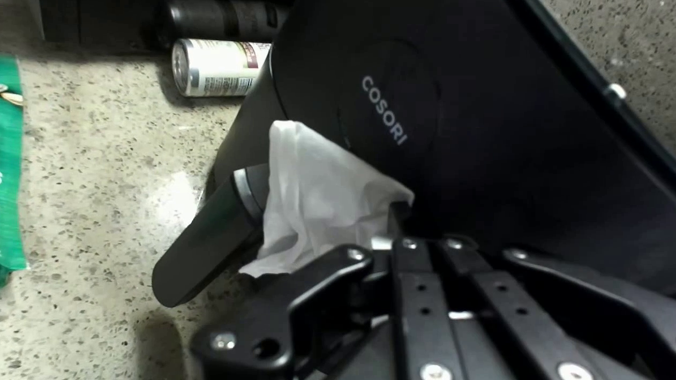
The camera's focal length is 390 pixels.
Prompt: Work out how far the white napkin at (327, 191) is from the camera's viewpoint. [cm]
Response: 17 cm

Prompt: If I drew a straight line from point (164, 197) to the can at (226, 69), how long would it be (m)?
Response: 0.14 m

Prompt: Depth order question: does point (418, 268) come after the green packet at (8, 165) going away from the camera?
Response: No

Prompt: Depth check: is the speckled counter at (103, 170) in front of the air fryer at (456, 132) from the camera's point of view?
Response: No

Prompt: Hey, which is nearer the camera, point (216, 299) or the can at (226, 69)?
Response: Point (216, 299)

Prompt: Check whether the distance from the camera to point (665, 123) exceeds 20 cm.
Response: Yes

